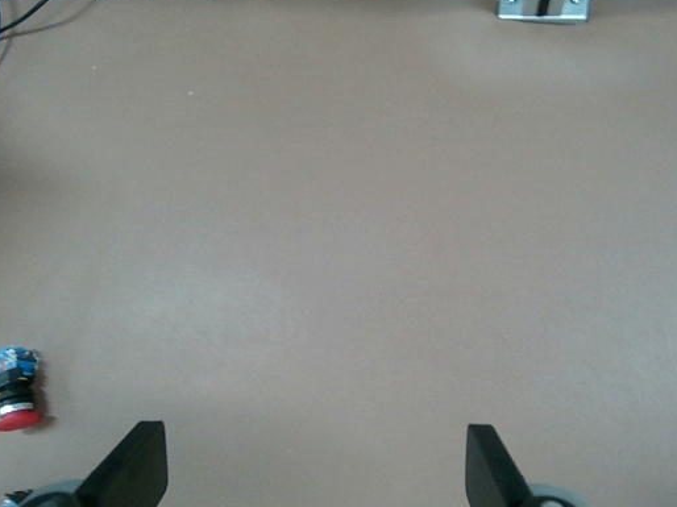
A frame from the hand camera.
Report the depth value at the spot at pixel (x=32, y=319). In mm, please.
In this image, the depth of the spot at pixel (x=32, y=319) is roughly 540 mm.
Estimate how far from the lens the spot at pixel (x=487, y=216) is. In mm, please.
The depth at the spot at pixel (x=487, y=216) is 457 mm.
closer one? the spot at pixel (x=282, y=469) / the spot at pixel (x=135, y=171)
Of the spot at pixel (x=282, y=469) and the spot at pixel (x=135, y=171), the lower depth value goes to the spot at pixel (x=282, y=469).
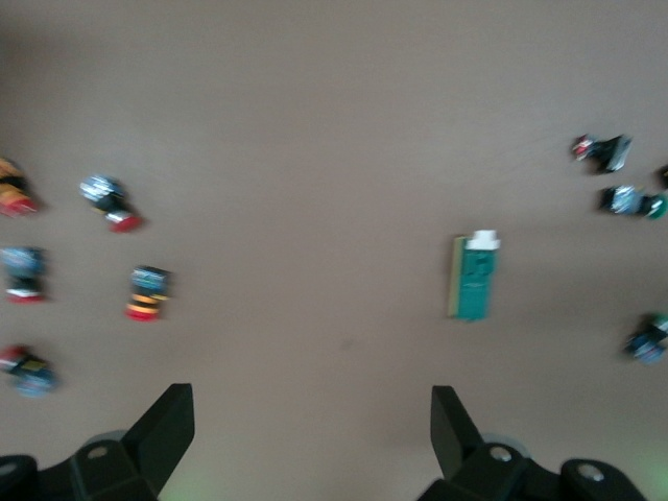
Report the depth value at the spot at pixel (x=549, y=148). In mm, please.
In this image, the depth of the spot at pixel (x=549, y=148) is roughly 605 mm.
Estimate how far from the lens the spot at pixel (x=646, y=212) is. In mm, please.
The depth at the spot at pixel (x=646, y=212) is 611 mm.
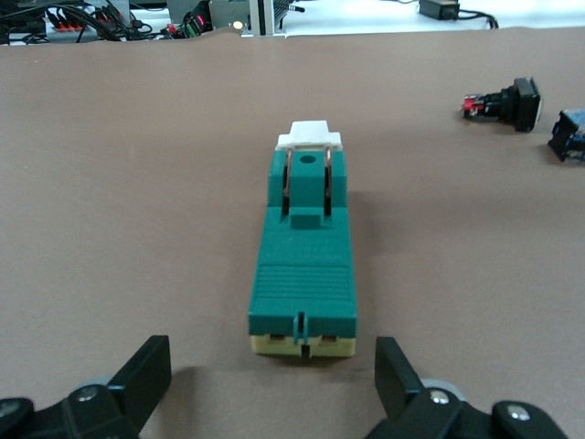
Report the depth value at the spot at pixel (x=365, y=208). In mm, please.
In this image, the depth of the spot at pixel (x=365, y=208) is roughly 241 mm.
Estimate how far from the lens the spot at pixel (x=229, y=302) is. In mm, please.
The depth at the spot at pixel (x=229, y=302) is 182 mm.
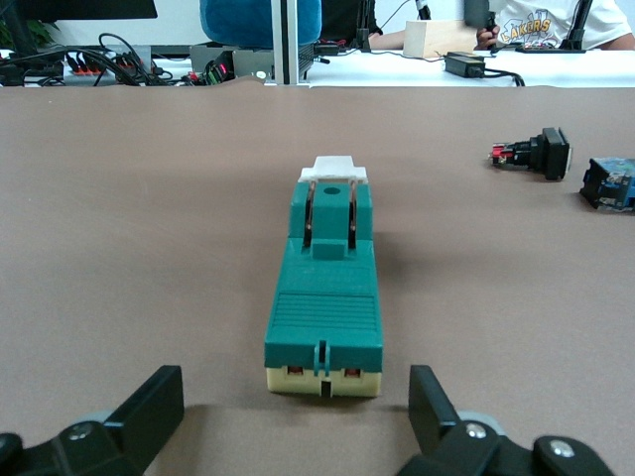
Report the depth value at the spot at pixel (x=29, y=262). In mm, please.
In this image, the depth of the spot at pixel (x=29, y=262) is roughly 232 mm.
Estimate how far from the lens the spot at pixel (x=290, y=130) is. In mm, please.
The depth at the spot at pixel (x=290, y=130) is 465 mm.
